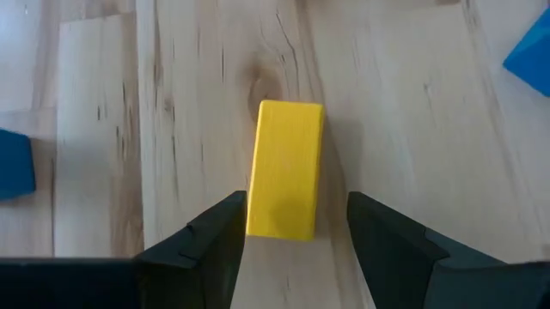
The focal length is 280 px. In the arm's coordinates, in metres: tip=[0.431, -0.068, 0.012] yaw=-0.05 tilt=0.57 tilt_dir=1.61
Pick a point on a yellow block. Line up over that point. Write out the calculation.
Yellow block: at (284, 170)
Spot straight below the gripper: (302, 205)
Offset right in the picture: about -0.008 m
Offset up in the picture: about 0.015 m
Picture right, in the arm's axes = (cos(yaw), sin(yaw)) = (cos(-0.05), sin(-0.05)) = (0.999, -0.050)
Picture up, in the arm's axes = (-sin(yaw), cos(yaw)) = (0.050, 0.999)
Move = offset right * picture right + offset up * picture up = -0.008 * (0.999, -0.050) + 0.015 * (0.050, 0.999) = (-0.007, 0.015) m
Target = tip + move = (0.431, -0.068) + (-0.007, 0.015) = (0.424, -0.053) m
Length of the move = sqrt((-0.007)^2 + 0.015^2) = 0.017 m
Already lined up (within 0.02 m)? 0.017 < 0.02, so yes
